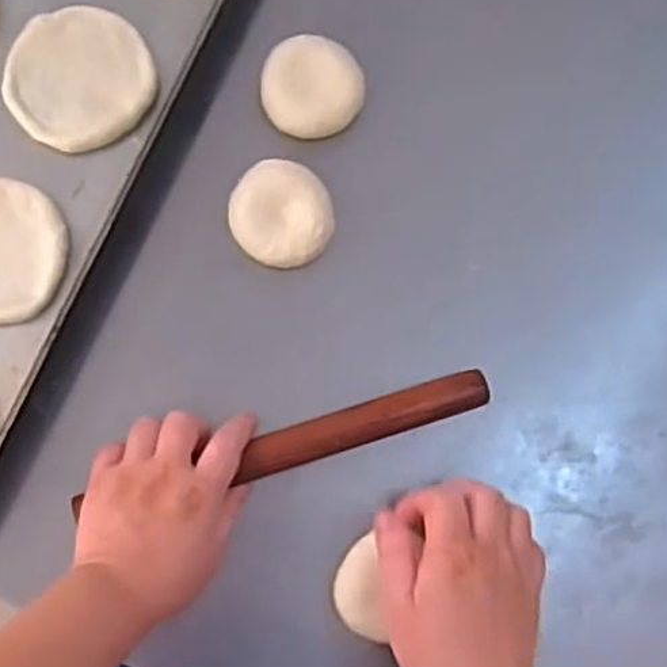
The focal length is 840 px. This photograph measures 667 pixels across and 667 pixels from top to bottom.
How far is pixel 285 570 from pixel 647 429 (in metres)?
0.257

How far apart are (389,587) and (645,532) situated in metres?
0.190

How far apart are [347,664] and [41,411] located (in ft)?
0.889

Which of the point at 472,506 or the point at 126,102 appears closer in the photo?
the point at 472,506

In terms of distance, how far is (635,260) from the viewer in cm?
60.6

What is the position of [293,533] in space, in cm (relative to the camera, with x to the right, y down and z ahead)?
(-2.8, 13.9, 57.8)

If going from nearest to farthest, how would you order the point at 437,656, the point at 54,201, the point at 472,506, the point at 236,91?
the point at 437,656 → the point at 472,506 → the point at 54,201 → the point at 236,91

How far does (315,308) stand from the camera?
24.12 inches

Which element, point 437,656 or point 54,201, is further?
point 54,201

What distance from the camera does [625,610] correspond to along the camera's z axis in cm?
56.9

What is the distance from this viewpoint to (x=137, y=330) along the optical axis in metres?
0.591

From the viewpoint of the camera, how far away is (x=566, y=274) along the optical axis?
1.971 ft

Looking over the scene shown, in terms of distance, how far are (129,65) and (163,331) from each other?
7.35 inches

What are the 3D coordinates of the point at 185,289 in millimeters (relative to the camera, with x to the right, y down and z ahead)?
(-108, -31, 605)

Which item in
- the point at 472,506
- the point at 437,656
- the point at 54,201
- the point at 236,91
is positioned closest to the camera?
the point at 437,656

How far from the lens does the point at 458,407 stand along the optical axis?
21.91 inches

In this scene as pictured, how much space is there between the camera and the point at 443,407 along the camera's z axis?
55.5cm

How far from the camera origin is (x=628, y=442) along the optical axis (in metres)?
0.591

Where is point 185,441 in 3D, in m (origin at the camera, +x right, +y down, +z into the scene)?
(-0.093, 0.068, 0.520)

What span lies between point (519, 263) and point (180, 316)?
23.3cm

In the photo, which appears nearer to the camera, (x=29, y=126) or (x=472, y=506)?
(x=472, y=506)

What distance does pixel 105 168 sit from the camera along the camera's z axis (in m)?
0.583
